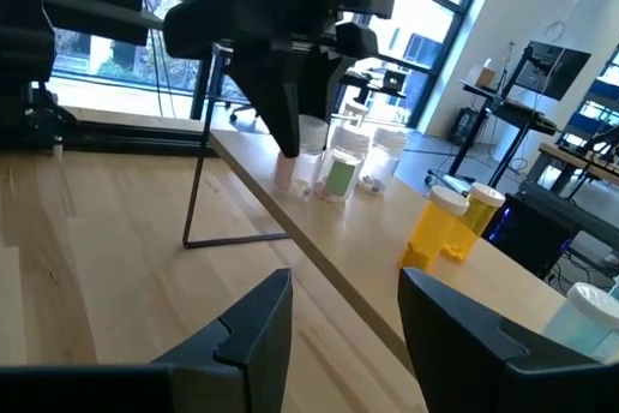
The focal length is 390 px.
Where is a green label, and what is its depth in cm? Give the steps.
Pixel: (343, 172)
Edge pixels: (333, 195), (345, 163)
Apparent size = √((345 − 333)² + (195 − 163)²) = 34 px
Physical size ≈ 3.0 cm
Distance from the camera = focal length × physical size ÷ apparent size = 390 × 3.0 ÷ 34 = 34.4 cm
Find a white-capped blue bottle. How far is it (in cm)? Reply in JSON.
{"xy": [590, 316], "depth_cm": 18.8}
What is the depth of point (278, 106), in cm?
30.2
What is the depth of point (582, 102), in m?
4.216
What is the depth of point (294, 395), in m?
0.334
